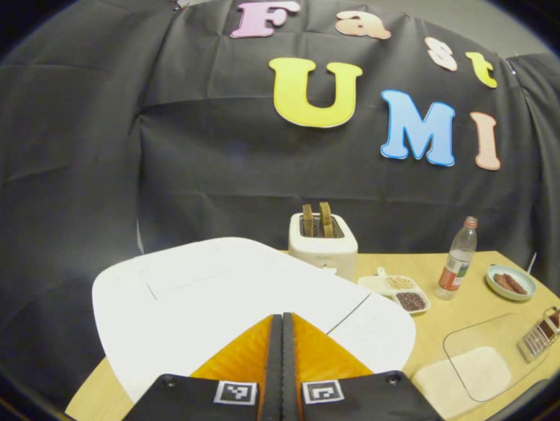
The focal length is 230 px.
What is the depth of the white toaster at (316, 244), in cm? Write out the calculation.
Real size ~ 13.1 cm
Opposite edges: (289, 242), (357, 249)
Size in the image = sqrt((357 - 289)**2 + (249 - 242)**2) = 68 px
Depth = focal length * real size / size in the image = 230 * 13.1 / 68 = 44.3 cm
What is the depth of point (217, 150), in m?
0.750
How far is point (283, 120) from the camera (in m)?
0.716
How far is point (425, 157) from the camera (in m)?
0.711
